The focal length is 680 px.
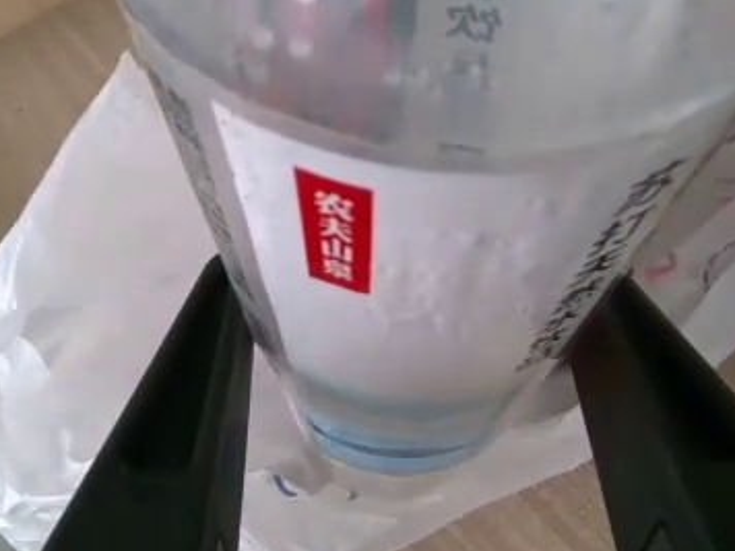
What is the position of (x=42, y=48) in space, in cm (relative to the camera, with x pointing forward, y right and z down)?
(50.1, -24.4, -17.0)

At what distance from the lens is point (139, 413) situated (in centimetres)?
8.7

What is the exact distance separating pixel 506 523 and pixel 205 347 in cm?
16.6

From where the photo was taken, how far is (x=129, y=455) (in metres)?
0.082

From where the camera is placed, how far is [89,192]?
19.9cm

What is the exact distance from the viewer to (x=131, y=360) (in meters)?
0.182

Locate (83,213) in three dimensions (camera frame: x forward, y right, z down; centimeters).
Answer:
(19.5, -8.3, -1.8)

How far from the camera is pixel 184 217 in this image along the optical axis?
0.205m

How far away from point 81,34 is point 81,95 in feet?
0.285

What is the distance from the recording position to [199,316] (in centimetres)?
10.5

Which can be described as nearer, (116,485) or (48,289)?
(116,485)

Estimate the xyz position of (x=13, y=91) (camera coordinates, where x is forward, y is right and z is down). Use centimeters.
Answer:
(46.8, -24.9, -12.9)

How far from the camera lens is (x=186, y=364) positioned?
0.096m

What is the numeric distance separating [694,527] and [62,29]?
1.840 feet

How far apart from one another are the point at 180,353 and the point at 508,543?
0.166m

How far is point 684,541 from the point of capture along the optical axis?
0.252 ft

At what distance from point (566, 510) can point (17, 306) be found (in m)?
0.184

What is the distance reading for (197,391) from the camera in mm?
93
